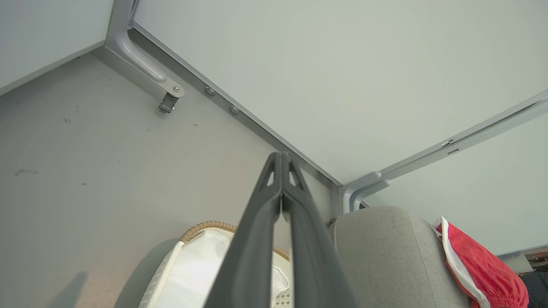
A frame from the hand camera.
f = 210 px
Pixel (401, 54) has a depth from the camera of 57 cm.
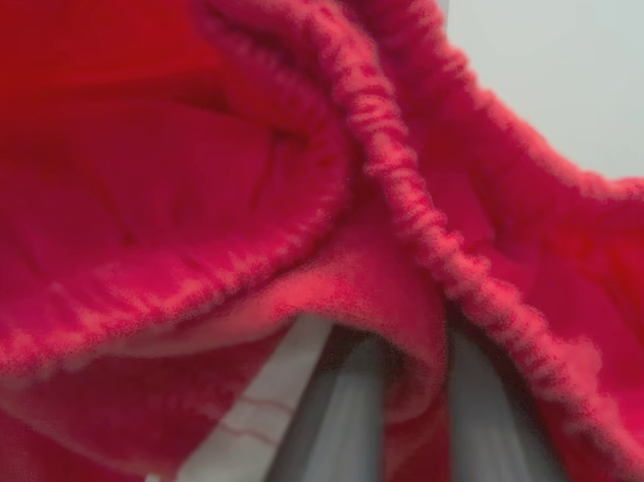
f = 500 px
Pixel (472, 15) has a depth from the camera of 67 cm.
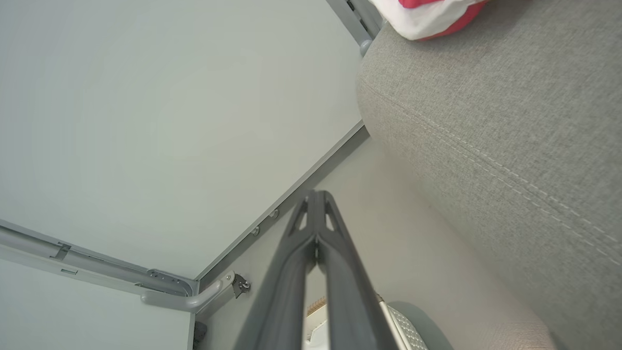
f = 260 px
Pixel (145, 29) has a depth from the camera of 54 cm.
